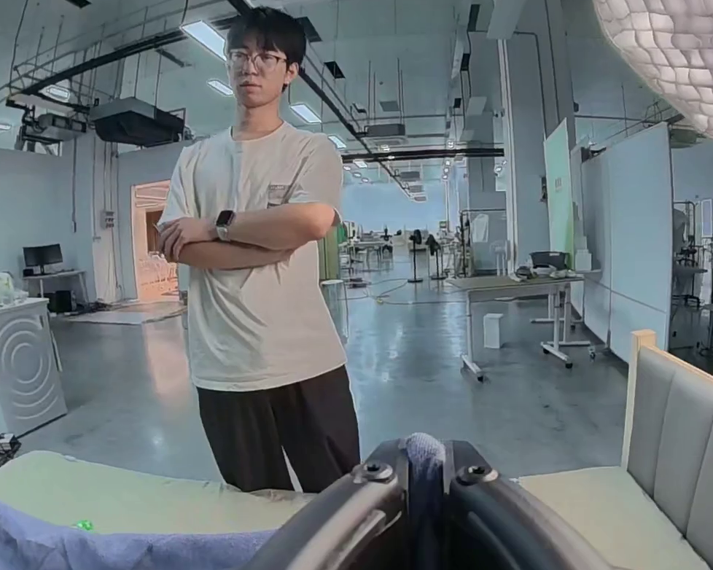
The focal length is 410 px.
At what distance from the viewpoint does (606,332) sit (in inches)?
124.66

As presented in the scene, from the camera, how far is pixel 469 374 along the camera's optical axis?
10.391 ft

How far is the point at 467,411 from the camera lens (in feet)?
8.231

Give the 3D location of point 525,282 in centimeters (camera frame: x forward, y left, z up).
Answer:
(304.0, -131.0, 1.5)

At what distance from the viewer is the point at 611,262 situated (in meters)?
3.033

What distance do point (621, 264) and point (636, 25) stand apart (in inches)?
104.79

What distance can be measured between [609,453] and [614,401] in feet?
2.301

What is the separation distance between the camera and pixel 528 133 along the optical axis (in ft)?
17.477

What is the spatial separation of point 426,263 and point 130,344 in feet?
14.231

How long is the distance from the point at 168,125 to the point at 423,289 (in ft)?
17.320

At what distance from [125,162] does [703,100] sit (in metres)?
8.634

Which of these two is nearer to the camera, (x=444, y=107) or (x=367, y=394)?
(x=367, y=394)

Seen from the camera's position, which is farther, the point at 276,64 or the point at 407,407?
the point at 407,407

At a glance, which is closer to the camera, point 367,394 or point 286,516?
point 286,516

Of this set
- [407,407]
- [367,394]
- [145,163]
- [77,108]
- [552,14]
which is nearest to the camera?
[407,407]

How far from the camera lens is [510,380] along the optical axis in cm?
290.0

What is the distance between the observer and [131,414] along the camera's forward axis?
8.911 feet

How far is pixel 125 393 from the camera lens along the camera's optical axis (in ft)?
10.285

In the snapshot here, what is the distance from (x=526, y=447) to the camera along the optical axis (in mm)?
1936

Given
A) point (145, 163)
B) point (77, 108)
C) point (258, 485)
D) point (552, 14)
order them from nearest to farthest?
point (258, 485) < point (552, 14) < point (77, 108) < point (145, 163)

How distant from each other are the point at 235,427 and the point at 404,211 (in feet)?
19.485

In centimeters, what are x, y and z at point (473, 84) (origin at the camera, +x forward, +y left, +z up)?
(614.6, -185.6, 333.6)

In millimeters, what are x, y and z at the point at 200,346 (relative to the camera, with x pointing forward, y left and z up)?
(915, 362, -141)
